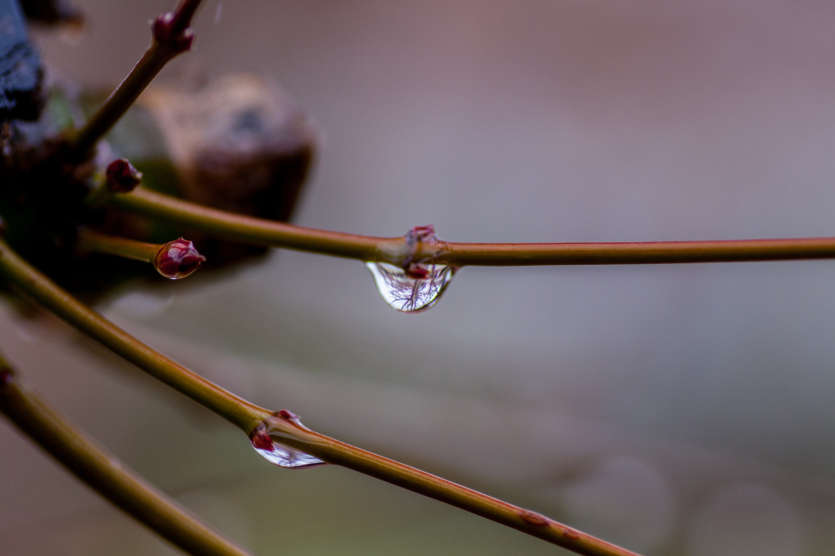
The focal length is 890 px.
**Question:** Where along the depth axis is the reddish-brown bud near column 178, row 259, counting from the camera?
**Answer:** 7.0 cm.

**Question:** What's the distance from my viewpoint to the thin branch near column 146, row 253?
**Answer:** 7.4 cm.

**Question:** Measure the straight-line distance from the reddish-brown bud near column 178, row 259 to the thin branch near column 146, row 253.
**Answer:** 0.5 cm.

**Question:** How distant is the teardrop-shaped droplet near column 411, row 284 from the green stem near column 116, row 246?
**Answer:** 2.6 cm.

